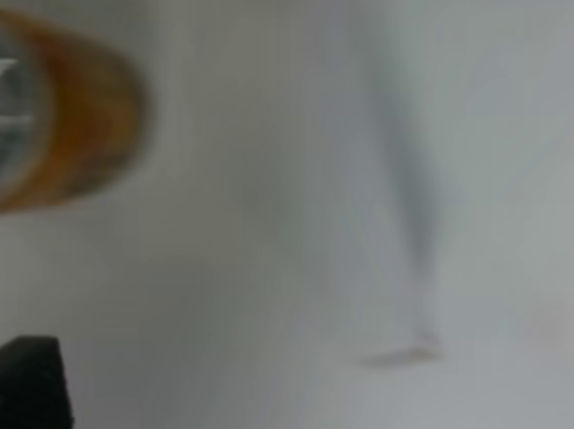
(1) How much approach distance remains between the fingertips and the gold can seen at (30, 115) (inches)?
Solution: 5.7 inches
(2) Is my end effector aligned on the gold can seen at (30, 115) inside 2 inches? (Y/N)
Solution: N
